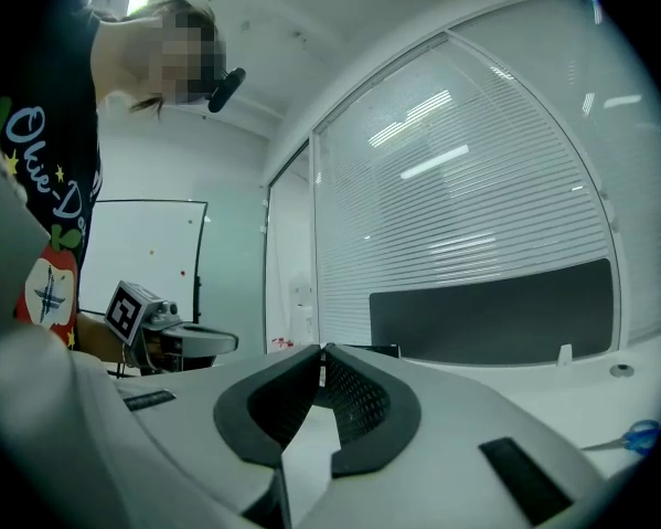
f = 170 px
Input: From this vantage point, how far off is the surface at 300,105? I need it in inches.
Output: 62.3in
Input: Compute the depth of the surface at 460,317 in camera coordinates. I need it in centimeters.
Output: 44.2cm
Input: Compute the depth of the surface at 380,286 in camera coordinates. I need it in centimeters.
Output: 70.9cm
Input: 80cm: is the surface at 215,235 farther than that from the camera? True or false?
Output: True
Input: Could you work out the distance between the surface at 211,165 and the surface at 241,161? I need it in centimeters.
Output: 40.0cm
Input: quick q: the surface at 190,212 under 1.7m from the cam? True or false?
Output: True
